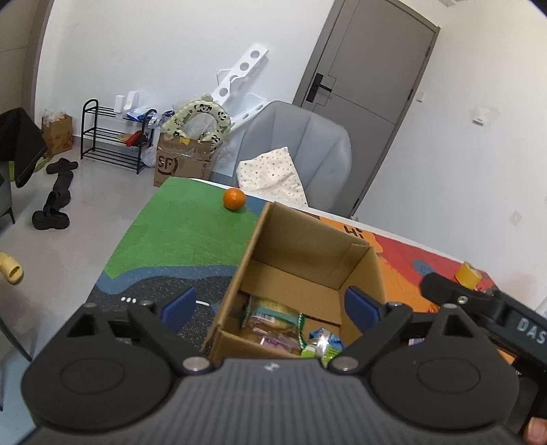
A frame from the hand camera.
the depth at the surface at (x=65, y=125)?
about 5.1 feet
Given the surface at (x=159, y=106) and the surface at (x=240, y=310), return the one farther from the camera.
the surface at (x=159, y=106)
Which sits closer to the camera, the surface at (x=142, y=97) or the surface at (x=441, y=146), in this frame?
the surface at (x=441, y=146)
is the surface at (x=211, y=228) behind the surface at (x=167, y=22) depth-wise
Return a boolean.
false
